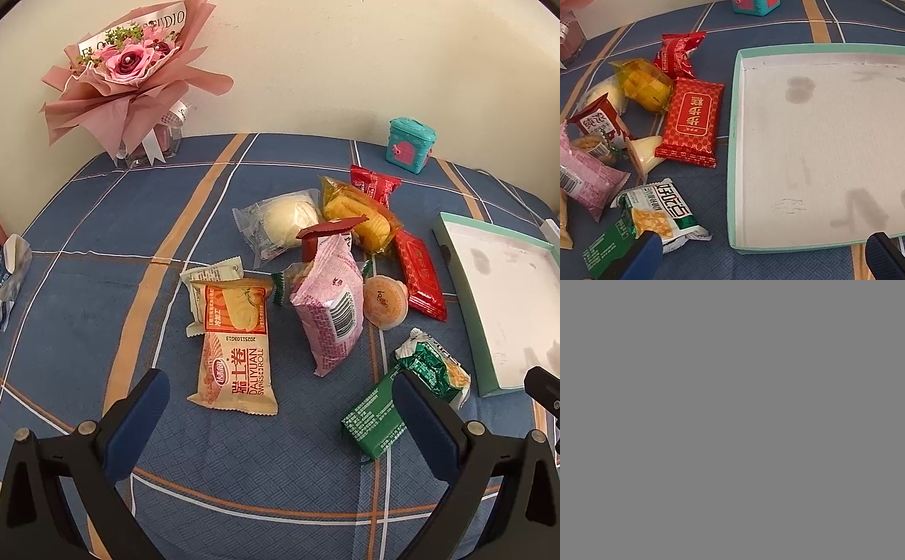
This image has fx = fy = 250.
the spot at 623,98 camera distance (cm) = 30.0
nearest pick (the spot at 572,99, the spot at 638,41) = spot at 572,99
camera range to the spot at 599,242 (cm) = 18.2
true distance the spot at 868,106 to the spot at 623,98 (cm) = 30.0
